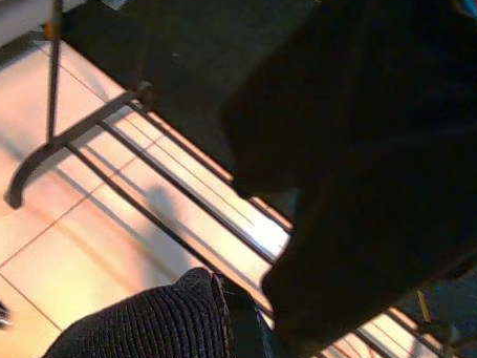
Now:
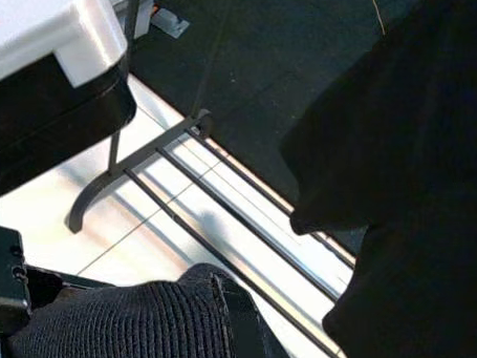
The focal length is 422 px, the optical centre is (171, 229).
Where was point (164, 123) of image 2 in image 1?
[103, 95]
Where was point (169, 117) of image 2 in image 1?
[109, 89]
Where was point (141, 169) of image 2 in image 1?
[82, 143]
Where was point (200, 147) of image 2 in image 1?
[143, 121]
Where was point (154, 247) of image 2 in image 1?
[98, 221]
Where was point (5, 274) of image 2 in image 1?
moved
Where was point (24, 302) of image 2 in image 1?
moved
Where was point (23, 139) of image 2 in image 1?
moved
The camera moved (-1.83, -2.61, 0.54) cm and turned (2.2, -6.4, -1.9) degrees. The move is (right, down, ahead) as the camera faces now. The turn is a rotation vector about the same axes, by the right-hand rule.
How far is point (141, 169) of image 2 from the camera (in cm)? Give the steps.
In image 1: (82, 143)
Lens distortion: small
Corrected for the turn = (82, 143) rotated by (-2.2, 6.4, 1.9) degrees = (133, 159)
Disparity in y = 159 − 169 = -10 px
Pixels from centre = 159 − 229 = -70 px
Depth = (focal length × move down − pixels from centre × move ahead) / disparity = (422 × (-2.61) − (-70) × 0.54) / (-10) = (-1101.42 − (-37.8)) / (-10) = -1063.62 / (-10) = 106.4 cm
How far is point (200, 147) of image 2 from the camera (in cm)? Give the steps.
In image 1: (143, 121)
Lens distortion: small
Corrected for the turn = (143, 121) rotated by (-2.2, 6.4, 1.9) degrees = (194, 138)
Disparity in y = 138 − 147 = -9 px, too small to triangulate
Depth ≈ 111.1 cm
